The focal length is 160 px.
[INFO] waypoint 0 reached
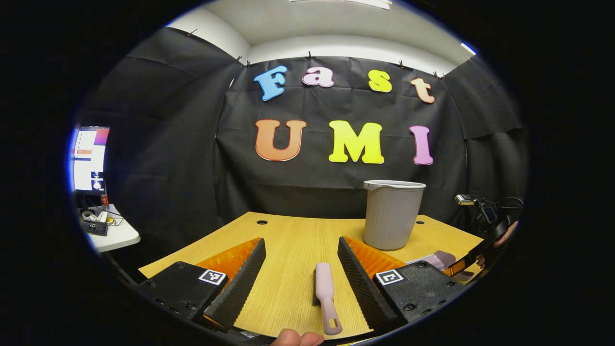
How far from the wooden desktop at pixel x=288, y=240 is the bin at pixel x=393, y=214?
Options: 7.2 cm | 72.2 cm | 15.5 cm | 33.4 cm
33.4 cm
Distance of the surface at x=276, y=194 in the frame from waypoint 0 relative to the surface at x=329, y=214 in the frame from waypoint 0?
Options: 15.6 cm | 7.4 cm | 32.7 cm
32.7 cm
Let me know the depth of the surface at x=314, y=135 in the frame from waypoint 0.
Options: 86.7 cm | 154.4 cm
86.7 cm
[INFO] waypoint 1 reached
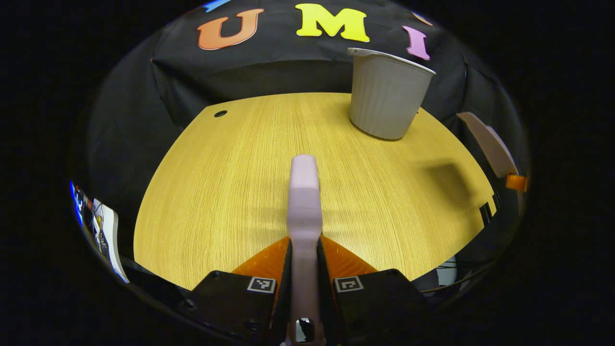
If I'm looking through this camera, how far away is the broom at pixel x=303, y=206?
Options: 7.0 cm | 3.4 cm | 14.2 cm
14.2 cm
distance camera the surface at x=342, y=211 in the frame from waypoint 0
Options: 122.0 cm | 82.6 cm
82.6 cm
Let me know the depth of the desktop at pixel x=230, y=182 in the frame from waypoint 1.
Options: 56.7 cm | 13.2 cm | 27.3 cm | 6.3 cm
27.3 cm
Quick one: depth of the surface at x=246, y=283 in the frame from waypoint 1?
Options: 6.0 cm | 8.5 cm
6.0 cm
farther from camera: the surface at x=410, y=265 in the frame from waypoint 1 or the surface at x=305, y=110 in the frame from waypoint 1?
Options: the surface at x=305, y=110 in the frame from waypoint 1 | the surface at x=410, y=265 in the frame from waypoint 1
the surface at x=305, y=110 in the frame from waypoint 1
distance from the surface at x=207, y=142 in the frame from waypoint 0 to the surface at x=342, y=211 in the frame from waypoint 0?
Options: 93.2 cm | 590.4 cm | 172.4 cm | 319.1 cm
93.2 cm
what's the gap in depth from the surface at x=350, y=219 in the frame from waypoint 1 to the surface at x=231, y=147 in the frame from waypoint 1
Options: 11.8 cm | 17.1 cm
11.8 cm
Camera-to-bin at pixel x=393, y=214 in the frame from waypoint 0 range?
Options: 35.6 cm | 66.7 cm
35.6 cm
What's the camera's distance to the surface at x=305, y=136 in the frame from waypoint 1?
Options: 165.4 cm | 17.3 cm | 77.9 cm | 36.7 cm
36.7 cm
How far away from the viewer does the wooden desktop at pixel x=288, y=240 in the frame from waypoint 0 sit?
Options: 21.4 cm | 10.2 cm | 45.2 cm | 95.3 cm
45.2 cm
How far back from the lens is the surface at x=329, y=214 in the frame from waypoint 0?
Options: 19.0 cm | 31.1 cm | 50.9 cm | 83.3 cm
83.3 cm
